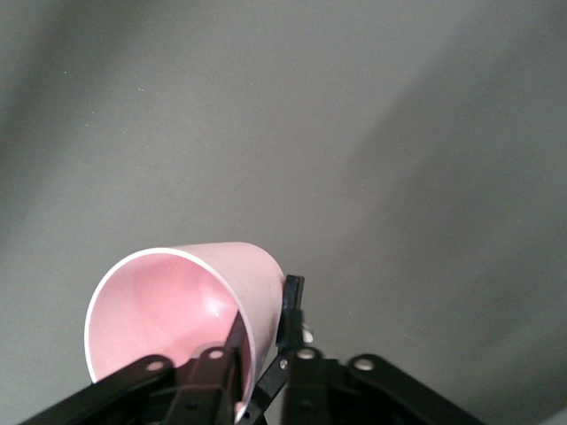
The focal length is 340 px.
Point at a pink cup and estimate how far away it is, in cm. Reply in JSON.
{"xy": [168, 301], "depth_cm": 19.5}
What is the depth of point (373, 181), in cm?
52.1
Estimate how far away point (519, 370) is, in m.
0.62
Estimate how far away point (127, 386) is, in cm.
10.3
